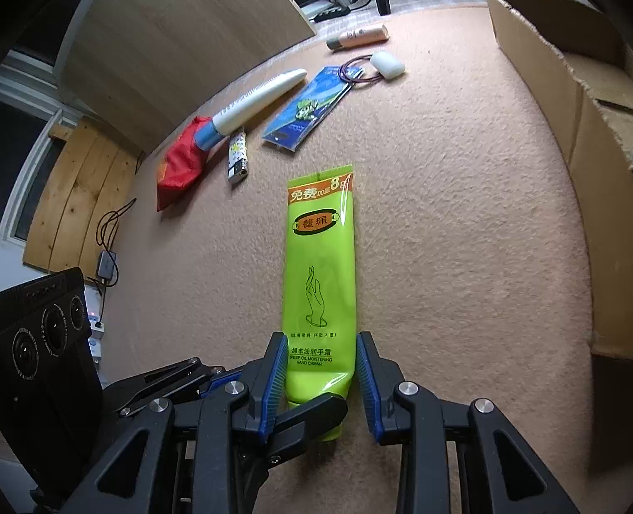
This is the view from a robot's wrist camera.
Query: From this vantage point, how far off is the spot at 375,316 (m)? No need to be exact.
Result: 0.13 m
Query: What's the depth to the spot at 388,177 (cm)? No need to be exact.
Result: 15 cm
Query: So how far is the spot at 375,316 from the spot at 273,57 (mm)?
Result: 424 mm
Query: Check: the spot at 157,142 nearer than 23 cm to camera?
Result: No
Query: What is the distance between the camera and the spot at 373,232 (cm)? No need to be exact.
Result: 15 cm
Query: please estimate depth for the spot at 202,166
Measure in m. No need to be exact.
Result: 0.28 m
